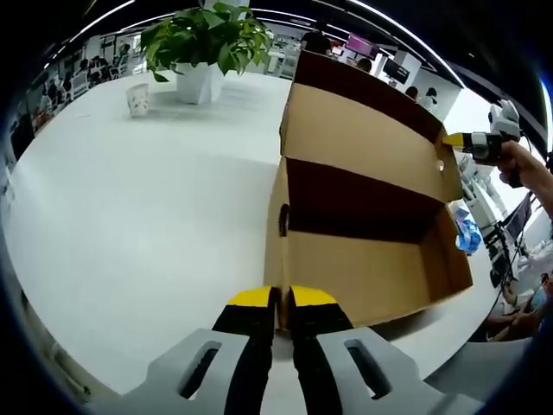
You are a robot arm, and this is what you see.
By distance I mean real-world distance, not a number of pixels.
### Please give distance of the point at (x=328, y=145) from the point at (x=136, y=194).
27.1 cm

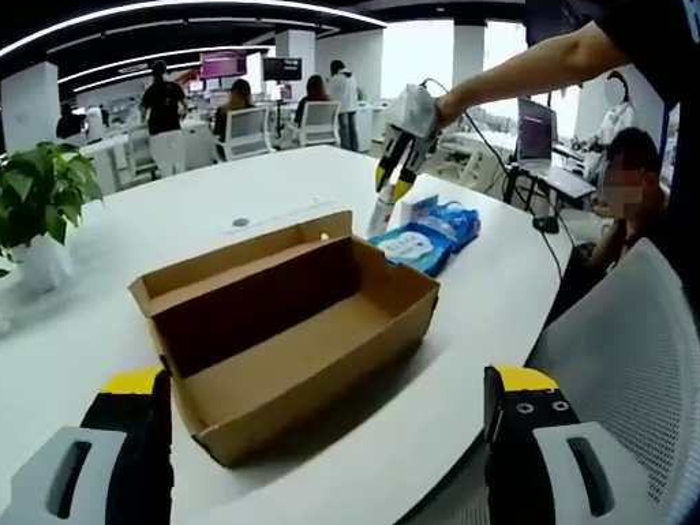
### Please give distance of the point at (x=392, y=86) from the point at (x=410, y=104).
577.7 cm

